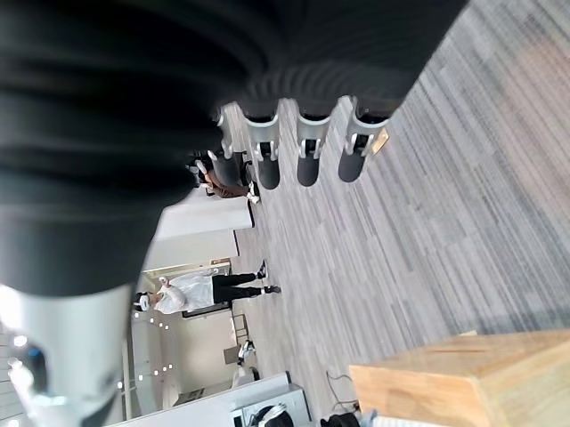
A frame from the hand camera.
(1) Which is nearer to us in this shot, the point at 362,94 or the point at 418,378? Tell me briefly.
Solution: The point at 362,94 is nearer.
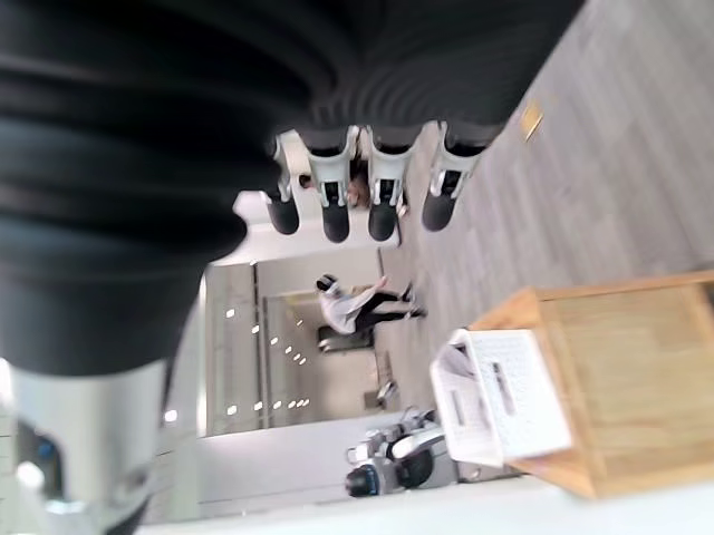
(2) Which is nearer to us in this shot, the point at 379,87 or the point at 132,94? Tell me briefly.
Solution: The point at 132,94 is nearer.
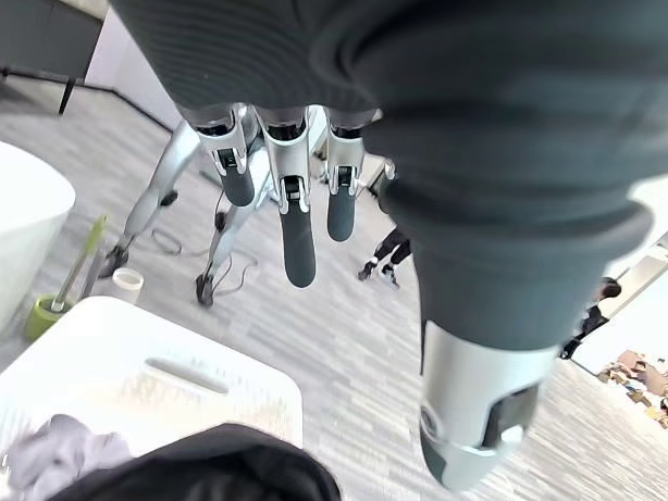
(3) Which is nearer to us in this shot, the point at 428,372 or the point at 441,74? Tell me briefly.
Solution: The point at 441,74 is nearer.
